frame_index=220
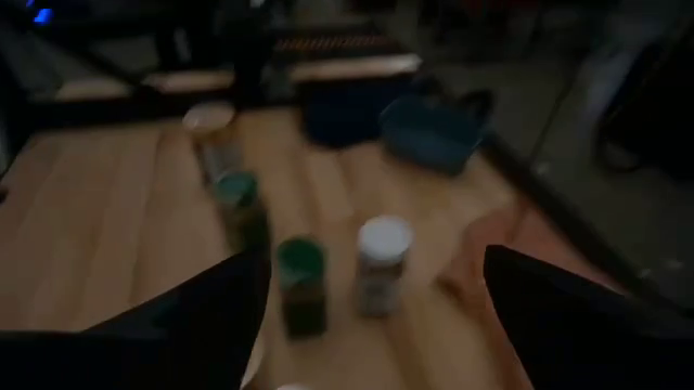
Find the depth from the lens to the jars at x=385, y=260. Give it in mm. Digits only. 300
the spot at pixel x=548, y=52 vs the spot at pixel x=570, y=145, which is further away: spot at pixel x=548, y=52
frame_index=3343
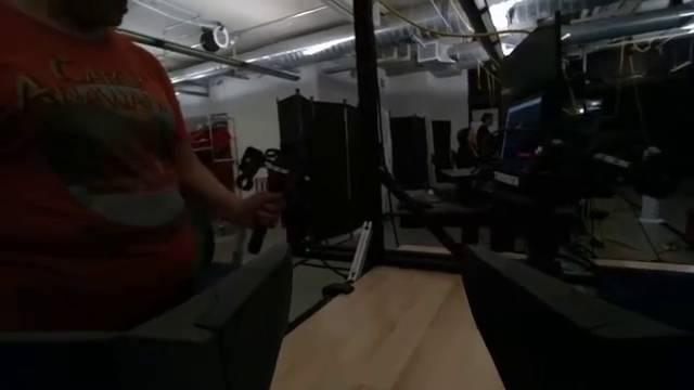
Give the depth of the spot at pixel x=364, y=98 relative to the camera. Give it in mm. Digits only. 813
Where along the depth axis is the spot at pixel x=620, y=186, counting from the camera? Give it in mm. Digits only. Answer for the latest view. 529
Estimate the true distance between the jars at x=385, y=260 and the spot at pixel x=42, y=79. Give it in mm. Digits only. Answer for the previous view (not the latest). 690
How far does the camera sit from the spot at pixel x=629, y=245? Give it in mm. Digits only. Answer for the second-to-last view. 1584
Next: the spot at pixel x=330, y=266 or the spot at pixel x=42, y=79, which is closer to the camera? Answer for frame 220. spot at pixel x=330, y=266
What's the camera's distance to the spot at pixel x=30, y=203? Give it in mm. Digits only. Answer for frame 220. 460
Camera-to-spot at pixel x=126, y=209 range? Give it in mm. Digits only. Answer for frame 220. 458
